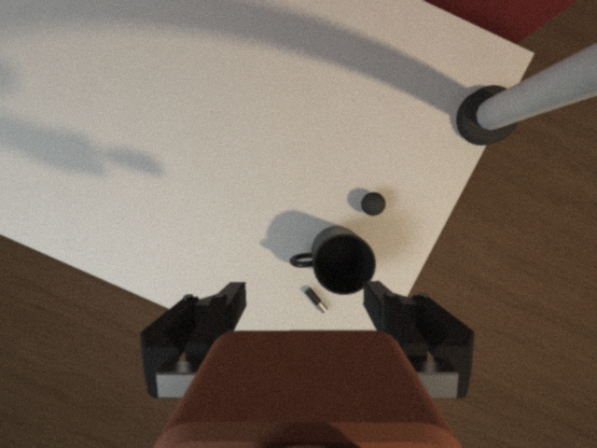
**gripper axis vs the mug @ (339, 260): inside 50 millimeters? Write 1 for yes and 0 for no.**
0

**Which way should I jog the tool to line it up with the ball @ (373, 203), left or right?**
right

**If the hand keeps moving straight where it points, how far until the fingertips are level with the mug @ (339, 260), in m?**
0.296 meters

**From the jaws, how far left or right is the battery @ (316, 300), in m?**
right by 0.023 meters

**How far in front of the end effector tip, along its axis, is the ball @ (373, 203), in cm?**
26.2 centimeters

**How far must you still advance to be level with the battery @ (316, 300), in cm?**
28.5 centimeters

